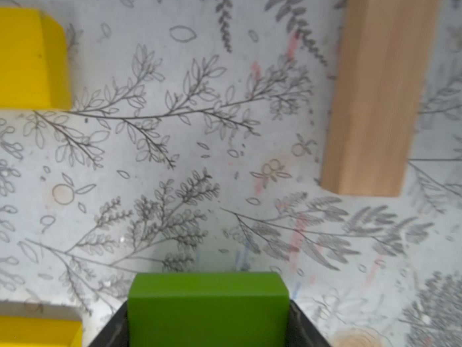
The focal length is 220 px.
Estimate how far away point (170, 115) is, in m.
0.10
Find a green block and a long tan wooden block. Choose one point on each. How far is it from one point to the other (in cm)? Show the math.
Green block: at (197, 316), depth ≈ 8.3 cm
Long tan wooden block: at (392, 13), depth ≈ 8.4 cm
Difference across the image ≈ 12.9 cm
Depth difference = 8.4 - 8.3 = 0.1 cm
Distance = √(difference across the image² + depth difference²) = √(12.9² + 0.1²) = 12.9 cm
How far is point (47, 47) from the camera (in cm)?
7.8
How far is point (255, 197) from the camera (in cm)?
10.8
